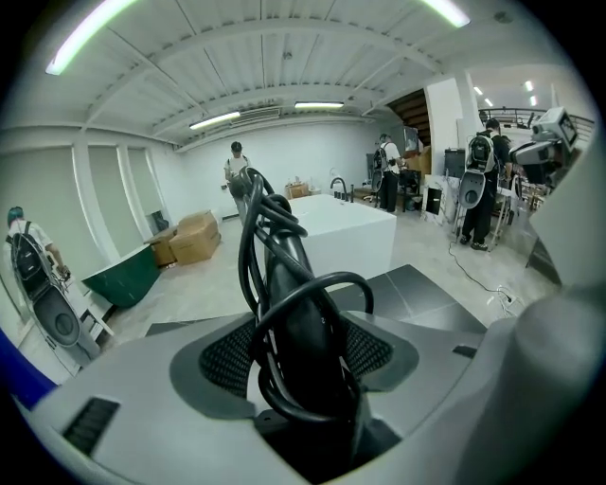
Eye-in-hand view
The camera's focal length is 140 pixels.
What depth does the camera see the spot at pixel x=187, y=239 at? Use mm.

I'd estimate 1878 mm.

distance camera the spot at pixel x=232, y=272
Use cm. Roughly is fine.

Around 169 cm.

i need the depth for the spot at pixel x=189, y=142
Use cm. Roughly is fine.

322 cm from the camera.

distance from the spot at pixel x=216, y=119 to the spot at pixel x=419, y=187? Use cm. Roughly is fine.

approx 484 cm

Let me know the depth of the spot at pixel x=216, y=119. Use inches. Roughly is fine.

The camera is 92 in from the spot at pixel x=216, y=119.

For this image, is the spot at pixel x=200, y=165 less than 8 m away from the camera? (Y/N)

Y.

